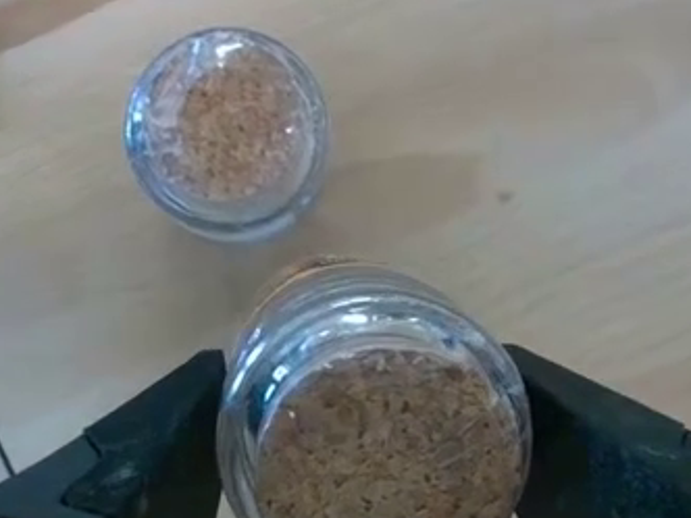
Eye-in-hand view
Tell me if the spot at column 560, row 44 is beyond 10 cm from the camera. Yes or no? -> Yes
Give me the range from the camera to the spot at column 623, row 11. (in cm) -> About 16.5 cm
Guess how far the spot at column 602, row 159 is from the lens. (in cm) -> About 16.6 cm
